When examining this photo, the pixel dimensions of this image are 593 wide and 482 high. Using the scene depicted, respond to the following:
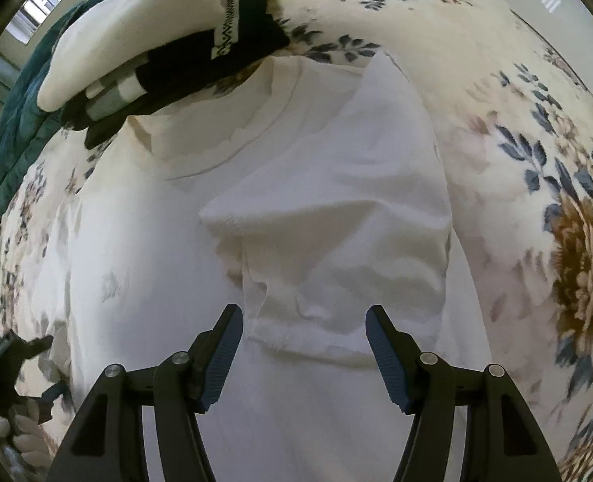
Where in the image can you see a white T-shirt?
[154, 262]

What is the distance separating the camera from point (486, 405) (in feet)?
0.147

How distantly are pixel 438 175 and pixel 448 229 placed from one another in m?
0.037

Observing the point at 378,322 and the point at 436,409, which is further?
the point at 378,322

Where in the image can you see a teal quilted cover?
(22, 126)

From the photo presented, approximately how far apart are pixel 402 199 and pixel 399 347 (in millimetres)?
103

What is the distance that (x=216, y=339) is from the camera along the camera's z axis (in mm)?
83

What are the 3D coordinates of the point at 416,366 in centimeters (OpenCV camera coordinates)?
(3.9, 4.1, 6.5)

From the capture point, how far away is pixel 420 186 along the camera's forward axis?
144mm

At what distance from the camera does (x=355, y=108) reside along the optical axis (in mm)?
168

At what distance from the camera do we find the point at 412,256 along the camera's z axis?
14.1 centimetres

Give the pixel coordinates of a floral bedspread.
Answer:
[546,142]

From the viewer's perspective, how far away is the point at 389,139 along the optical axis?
6.08 inches

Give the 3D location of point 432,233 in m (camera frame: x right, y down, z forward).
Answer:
(0.085, -0.005, 0.138)

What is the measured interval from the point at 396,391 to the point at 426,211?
116 millimetres

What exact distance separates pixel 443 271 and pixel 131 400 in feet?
0.567

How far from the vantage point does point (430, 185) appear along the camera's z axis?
142 mm

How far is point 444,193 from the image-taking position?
140 millimetres
